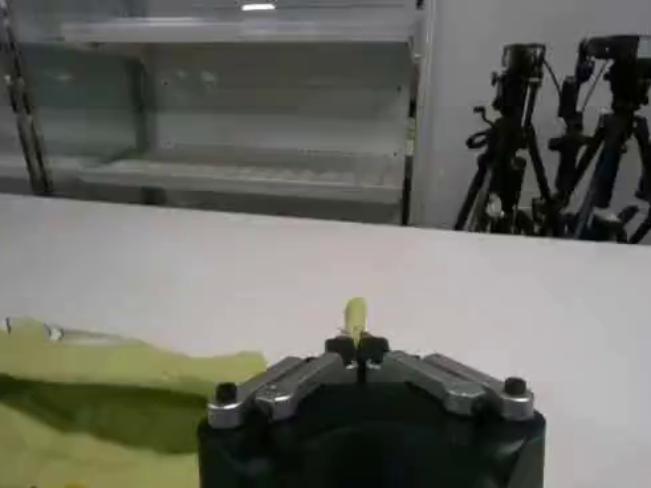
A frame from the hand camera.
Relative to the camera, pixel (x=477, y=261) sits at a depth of 51.3 cm.
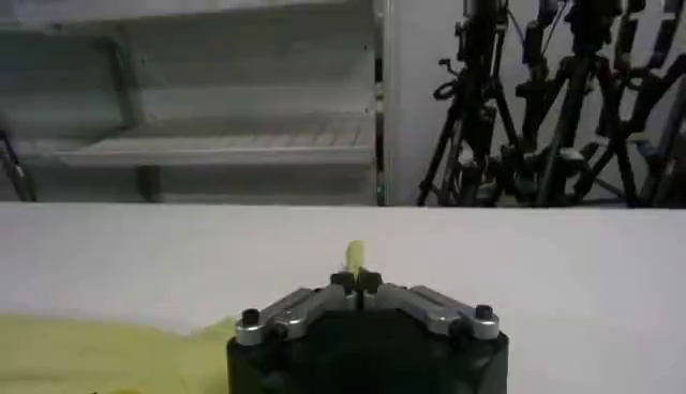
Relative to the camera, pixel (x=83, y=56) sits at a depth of 114.7 cm.
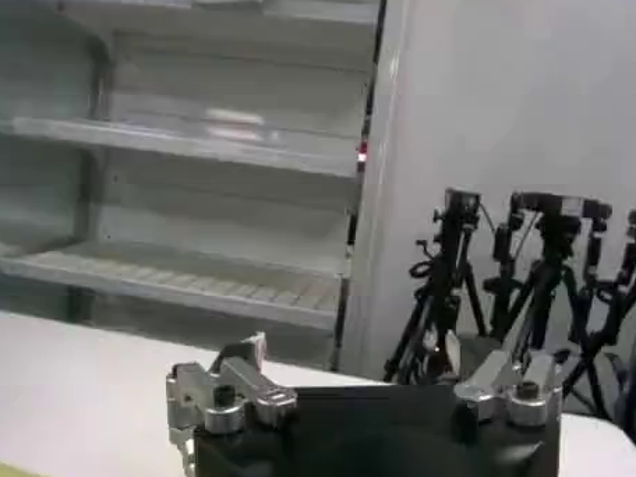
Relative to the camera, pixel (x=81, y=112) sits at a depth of 151.8 cm.
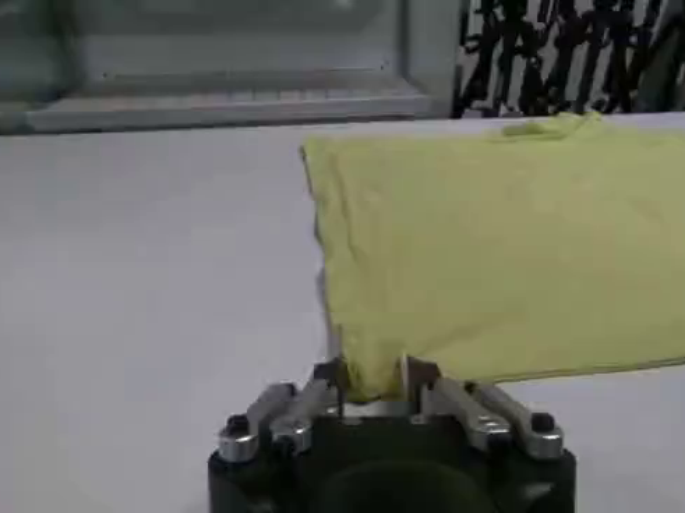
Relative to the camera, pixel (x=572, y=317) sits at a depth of 26.8 cm.
